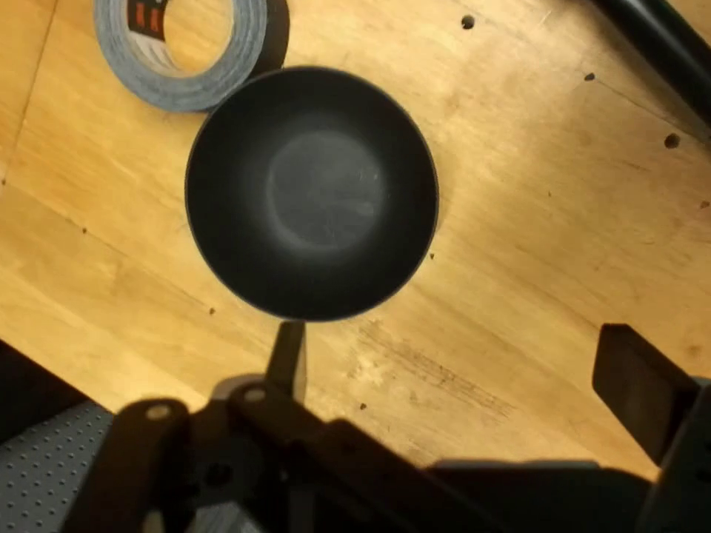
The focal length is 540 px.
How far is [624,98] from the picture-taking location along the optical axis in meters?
0.365

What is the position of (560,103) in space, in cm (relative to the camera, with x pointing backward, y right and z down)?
(-37.4, 14.0, -11.2)

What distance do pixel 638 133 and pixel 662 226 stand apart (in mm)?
67

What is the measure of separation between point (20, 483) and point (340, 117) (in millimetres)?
754

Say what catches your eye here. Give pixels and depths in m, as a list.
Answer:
- black bowl [312,192]: 0.416 m

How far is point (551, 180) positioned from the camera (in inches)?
15.24

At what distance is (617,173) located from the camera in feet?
1.237

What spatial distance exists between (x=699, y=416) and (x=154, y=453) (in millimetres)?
101

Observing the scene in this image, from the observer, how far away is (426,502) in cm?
7.6

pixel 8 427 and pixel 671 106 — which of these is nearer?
pixel 671 106

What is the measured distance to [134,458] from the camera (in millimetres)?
93

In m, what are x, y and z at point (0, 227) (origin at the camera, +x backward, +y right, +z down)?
(-0.494, -0.324, -0.036)

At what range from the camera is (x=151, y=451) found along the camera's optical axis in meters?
0.095

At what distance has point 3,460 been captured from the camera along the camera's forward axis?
0.791 m

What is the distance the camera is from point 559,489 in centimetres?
9.0

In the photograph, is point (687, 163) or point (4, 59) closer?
point (687, 163)

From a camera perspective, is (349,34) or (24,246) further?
(24,246)

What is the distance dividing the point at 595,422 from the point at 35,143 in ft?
1.690
